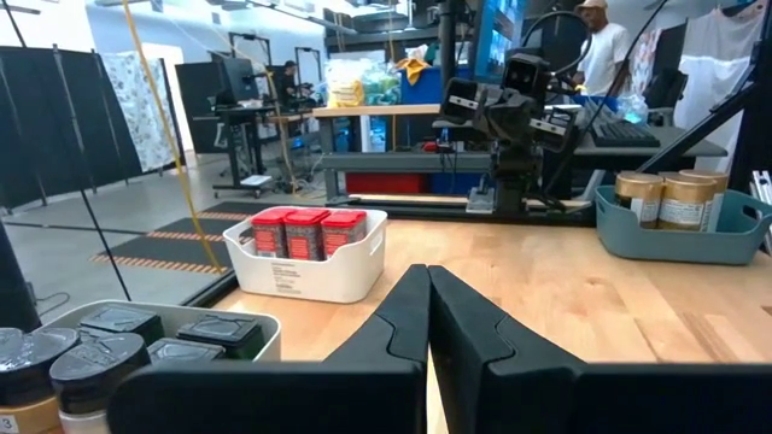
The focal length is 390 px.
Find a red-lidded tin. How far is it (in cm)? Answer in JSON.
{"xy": [269, 221], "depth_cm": 54.2}
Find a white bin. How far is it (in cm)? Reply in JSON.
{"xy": [335, 281], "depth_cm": 47.3}
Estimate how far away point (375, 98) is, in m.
2.66
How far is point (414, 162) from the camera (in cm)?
252.3
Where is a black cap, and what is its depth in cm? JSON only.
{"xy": [92, 368], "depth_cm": 21.1}
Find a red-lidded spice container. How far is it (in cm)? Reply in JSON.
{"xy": [304, 221], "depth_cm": 53.2}
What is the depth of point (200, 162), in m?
5.49
